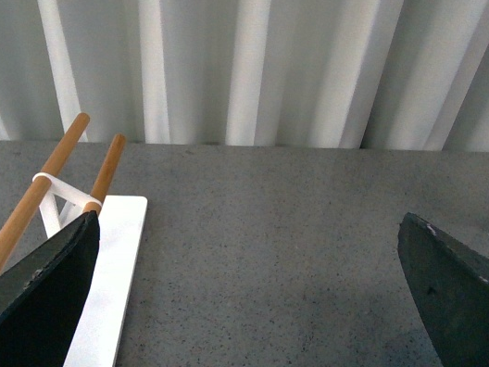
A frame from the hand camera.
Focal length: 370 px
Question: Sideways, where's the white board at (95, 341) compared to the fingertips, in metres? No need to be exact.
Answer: 0.12 to the left

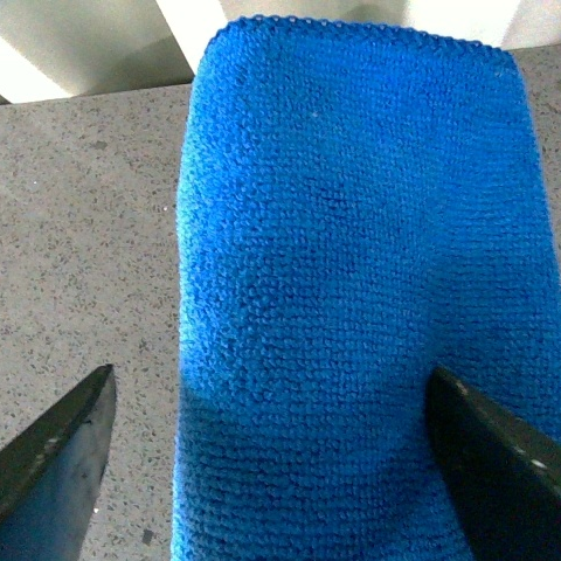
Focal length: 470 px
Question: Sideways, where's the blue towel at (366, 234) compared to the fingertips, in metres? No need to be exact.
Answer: 0.02 to the right

